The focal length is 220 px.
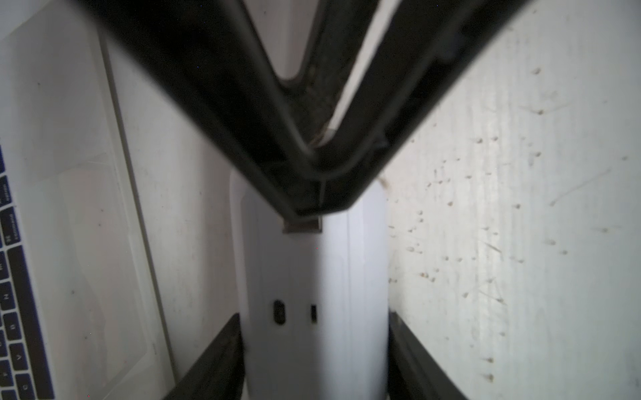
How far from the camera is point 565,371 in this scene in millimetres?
76

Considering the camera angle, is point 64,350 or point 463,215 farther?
point 64,350

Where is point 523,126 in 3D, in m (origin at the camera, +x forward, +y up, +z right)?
(0.074, 0.021, 0.068)

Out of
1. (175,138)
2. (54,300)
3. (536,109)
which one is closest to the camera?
(536,109)

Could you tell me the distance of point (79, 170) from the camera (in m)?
0.12

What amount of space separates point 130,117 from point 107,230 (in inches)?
2.18

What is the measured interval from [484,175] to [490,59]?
36 millimetres

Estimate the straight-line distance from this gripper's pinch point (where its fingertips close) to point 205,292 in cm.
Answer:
5.4

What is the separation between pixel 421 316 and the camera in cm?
8.5

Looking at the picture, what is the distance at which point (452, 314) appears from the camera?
8.2cm

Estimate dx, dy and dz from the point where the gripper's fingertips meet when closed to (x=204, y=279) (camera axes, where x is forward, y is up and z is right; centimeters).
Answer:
(1.0, 1.4, -5.3)

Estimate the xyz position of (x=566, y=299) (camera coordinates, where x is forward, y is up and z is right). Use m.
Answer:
(0.074, -0.032, 0.082)

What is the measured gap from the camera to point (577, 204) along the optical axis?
72mm

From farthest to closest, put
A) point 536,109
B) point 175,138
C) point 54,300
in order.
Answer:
point 54,300
point 175,138
point 536,109

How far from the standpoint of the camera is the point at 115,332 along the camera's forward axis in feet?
0.39

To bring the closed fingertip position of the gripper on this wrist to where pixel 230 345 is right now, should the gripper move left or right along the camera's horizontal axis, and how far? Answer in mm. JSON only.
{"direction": "left", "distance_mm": 29}

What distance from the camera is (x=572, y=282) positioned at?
2.90 inches

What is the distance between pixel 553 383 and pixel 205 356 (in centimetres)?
11.6

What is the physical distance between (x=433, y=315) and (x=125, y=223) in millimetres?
145

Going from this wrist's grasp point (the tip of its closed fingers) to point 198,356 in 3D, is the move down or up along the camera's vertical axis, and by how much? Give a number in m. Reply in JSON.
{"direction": "down", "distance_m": 0.023}

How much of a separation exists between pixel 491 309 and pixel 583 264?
3.0 cm

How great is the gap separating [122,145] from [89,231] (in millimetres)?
47

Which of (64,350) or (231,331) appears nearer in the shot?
(231,331)

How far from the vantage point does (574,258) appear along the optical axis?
0.240 feet

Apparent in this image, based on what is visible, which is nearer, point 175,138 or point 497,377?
point 497,377

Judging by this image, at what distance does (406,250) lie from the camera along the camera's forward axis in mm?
85

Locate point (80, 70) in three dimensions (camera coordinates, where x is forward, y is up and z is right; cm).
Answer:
(11.4, 6.0, -12.0)
